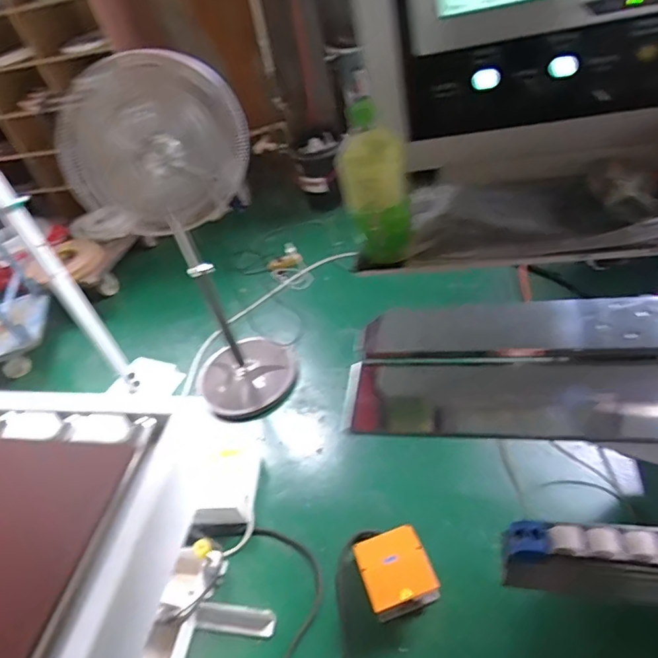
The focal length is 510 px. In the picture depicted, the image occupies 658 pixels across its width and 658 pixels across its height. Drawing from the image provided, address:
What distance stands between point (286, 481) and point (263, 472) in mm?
92

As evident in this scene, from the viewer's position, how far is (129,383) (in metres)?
2.060

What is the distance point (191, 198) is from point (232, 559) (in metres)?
1.125

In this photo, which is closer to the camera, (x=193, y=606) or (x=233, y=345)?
(x=193, y=606)

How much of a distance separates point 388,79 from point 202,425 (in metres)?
1.369

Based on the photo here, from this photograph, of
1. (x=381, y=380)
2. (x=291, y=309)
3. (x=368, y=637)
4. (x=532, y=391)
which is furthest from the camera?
(x=291, y=309)

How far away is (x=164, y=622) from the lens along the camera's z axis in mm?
1432

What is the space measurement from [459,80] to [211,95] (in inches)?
33.67

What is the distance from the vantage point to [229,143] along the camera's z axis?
1498 millimetres

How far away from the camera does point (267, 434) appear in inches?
78.14

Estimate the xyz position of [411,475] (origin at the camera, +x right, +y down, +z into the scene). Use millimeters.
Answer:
(261, 466, 1614)

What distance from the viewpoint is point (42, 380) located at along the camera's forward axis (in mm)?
2457

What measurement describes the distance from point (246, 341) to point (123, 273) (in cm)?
113.1

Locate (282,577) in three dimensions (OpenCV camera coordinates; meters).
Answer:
(-0.138, 0.735, 1.505)

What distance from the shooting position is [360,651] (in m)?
1.354

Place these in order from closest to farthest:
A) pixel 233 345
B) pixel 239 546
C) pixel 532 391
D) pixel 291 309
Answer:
pixel 532 391 < pixel 239 546 < pixel 233 345 < pixel 291 309

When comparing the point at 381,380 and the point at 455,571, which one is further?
the point at 455,571

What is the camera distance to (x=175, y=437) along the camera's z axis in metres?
1.758

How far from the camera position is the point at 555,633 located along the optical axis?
53.87 inches

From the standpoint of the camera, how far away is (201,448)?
1.769 m

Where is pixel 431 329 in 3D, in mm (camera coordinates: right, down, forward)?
(170, 2, 843)

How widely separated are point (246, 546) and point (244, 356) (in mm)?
718
